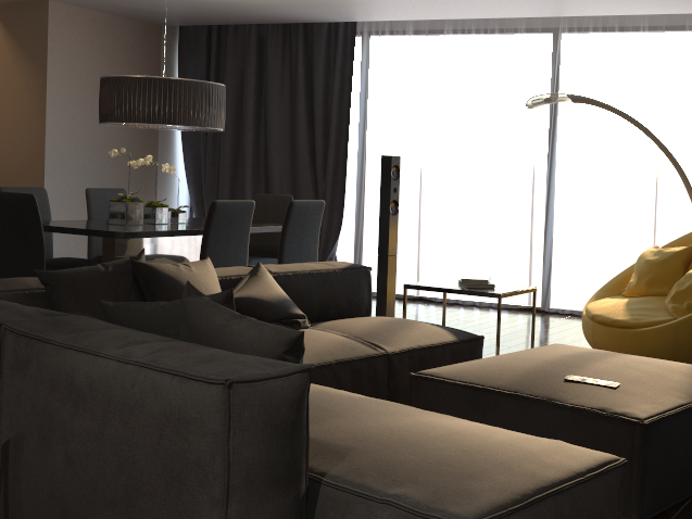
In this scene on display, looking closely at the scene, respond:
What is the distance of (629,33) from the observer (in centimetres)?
769

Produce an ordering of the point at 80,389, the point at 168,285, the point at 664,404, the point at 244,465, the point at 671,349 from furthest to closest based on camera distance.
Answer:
the point at 671,349, the point at 168,285, the point at 664,404, the point at 80,389, the point at 244,465

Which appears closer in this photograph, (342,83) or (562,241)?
(562,241)

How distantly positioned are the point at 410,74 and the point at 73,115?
2.95 metres

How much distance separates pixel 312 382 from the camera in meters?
3.90

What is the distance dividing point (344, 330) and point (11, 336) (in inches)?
70.8

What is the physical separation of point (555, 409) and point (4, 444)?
5.65 feet

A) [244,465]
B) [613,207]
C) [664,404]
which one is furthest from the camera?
[613,207]

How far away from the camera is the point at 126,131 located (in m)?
9.34

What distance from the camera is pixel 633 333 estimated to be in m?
5.22

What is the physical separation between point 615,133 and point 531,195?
92 cm

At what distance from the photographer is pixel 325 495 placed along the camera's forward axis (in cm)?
249

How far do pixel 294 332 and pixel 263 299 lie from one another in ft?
5.68

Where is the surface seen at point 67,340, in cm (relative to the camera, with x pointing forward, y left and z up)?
(282, 75, -22)

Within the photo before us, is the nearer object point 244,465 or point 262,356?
point 244,465

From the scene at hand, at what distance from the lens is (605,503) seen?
2.54m

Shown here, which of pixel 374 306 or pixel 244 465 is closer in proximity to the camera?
pixel 244 465

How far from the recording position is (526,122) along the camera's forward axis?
8.22 meters

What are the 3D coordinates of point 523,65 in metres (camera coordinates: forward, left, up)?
(8.16, -1.53, 1.69)

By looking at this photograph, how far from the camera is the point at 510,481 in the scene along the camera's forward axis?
2.40 m

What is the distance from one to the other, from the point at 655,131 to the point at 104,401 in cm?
611

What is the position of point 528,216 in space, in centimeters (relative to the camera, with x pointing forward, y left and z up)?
(825, -159, 37)

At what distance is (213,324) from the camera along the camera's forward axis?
9.21 ft
